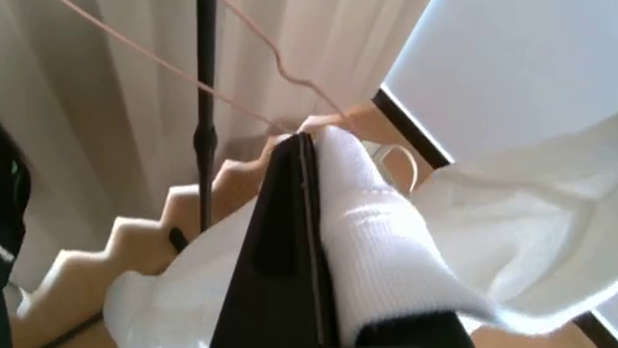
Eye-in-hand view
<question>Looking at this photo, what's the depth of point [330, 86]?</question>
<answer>About 144.8 cm from the camera.</answer>
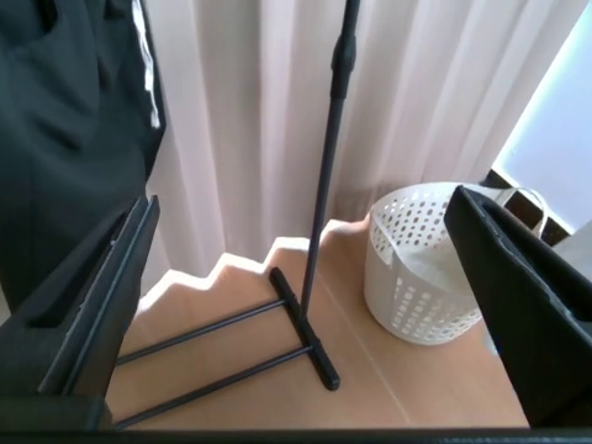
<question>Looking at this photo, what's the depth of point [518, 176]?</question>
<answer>About 154.7 cm from the camera.</answer>
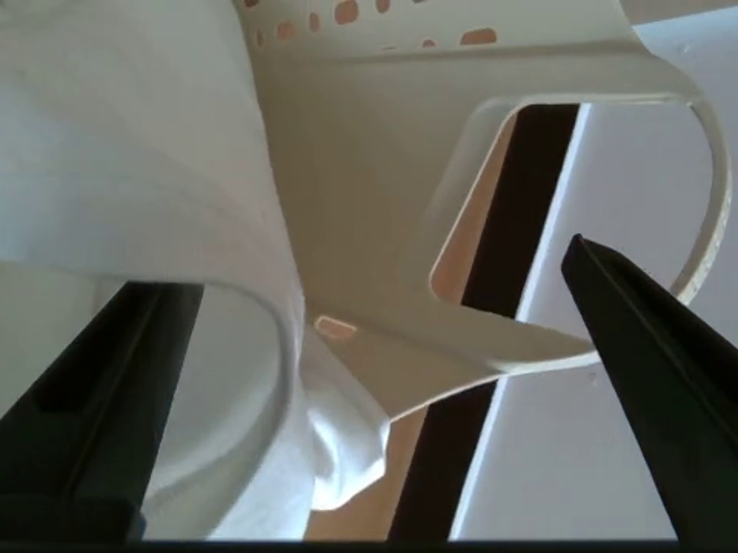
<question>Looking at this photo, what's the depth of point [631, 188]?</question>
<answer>About 62.3 cm from the camera.</answer>
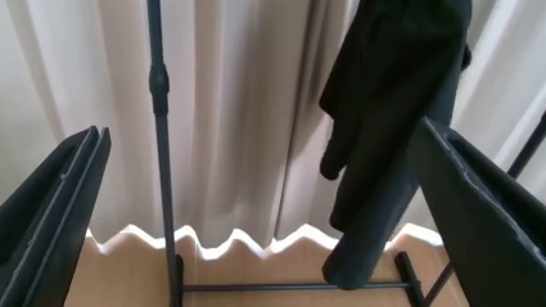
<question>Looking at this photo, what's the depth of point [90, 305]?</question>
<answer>About 121.4 cm from the camera.</answer>
